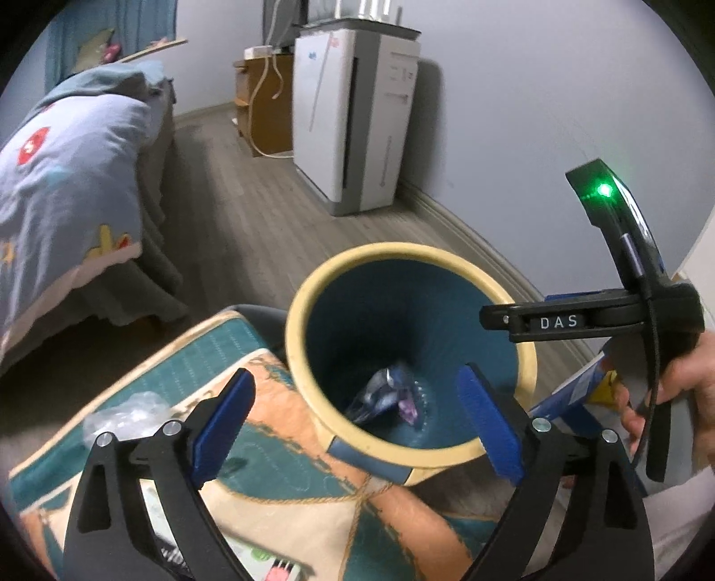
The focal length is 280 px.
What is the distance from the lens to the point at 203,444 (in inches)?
2.48

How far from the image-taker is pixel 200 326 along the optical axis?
0.262 metres

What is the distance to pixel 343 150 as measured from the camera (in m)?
0.675

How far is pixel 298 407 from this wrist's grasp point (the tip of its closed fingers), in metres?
0.125

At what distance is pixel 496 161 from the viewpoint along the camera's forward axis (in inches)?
22.26

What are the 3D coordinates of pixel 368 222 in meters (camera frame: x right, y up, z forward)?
(0.033, 0.225, 0.828)

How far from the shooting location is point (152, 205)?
19.38 inches

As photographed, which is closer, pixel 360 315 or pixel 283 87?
pixel 360 315

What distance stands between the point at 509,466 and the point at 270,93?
132.2cm

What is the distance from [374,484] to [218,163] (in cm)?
137.4

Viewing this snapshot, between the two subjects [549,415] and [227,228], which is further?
[227,228]

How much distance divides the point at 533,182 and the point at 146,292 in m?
0.833

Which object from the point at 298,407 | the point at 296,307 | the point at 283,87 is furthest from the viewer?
the point at 283,87

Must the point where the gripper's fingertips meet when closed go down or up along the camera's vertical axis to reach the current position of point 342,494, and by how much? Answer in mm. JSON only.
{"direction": "down", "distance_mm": 125}

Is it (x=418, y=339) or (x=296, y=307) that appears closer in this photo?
(x=296, y=307)

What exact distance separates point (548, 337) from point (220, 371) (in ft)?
0.875

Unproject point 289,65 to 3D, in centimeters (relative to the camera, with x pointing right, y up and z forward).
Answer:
(-29.2, 97.8, 83.4)

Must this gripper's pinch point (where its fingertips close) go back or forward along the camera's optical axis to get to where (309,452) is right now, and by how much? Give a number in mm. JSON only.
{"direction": "forward", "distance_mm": 69}

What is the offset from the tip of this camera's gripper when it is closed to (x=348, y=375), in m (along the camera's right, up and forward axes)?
(-0.016, -0.102, 0.324)

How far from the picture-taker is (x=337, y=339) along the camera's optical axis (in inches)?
15.03

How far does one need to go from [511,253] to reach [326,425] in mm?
650

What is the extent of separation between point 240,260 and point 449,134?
67.2 cm

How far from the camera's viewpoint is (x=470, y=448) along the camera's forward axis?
0.183 m

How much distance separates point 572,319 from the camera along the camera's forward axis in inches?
4.34

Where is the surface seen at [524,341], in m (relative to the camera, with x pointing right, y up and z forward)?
(0.090, -0.025, 0.127)

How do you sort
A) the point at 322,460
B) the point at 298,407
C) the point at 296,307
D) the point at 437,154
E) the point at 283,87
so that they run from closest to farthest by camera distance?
the point at 322,460, the point at 298,407, the point at 296,307, the point at 437,154, the point at 283,87

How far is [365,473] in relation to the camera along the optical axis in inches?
7.51
